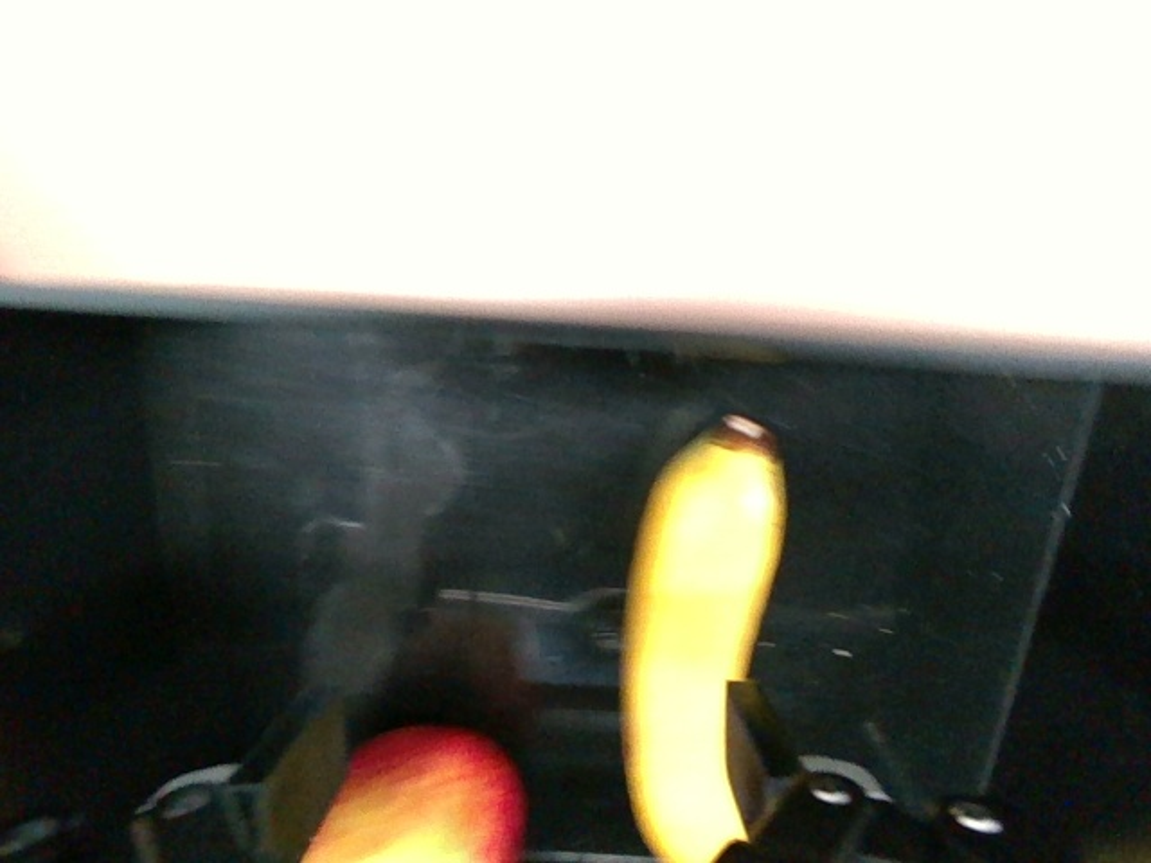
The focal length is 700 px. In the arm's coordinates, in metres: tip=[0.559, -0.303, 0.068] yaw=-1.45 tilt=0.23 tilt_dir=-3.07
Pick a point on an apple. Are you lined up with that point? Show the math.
Apple: pixel (428, 791)
Going straight down, the gripper lands at: (552, 551)
Error right in the picture ≈ -0.039 m
Error up in the picture ≈ -0.064 m
Picture right, in the arm's axes = (cos(yaw), sin(yaw)) = (cos(-1.45), sin(-1.45)) = (0.121, -0.993)
Picture up, in the arm's axes = (-sin(yaw), cos(yaw)) = (0.993, 0.121)
Move = error right * picture right + error up * picture up = -0.039 * (0.121, -0.993) + (-0.064) * (0.993, 0.121) = (-0.068, 0.031) m
Target = tip + move = (0.559, -0.303) + (-0.068, 0.031) = (0.491, -0.272) m
Length of the move = sqrt((-0.068)^2 + 0.031^2) = 0.075 m
Lined up (within 0.02 m)? 0.075 >= 0.02, so no
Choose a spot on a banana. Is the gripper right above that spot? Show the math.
Banana: pixel (709, 543)
Going straight down, the gripper lands at: (552, 551)
Error right in the picture ≈ 0.047 m
Error up in the picture ≈ 0.017 m
Picture right, in the arm's axes = (cos(yaw), sin(yaw)) = (cos(-1.45), sin(-1.45)) = (0.121, -0.993)
Picture up, in the arm's axes = (-sin(yaw), cos(yaw)) = (0.993, 0.121)
Move = error right * picture right + error up * picture up = 0.047 * (0.121, -0.993) + 0.017 * (0.993, 0.121) = (0.023, -0.045) m
Target = tip + move = (0.559, -0.303) + (0.023, -0.045) = (0.582, -0.348) m
Length of the move = sqrt(0.023^2 + (-0.045)^2) = 0.051 m
Lined up (within 0.02 m)? 0.051 >= 0.02, so no
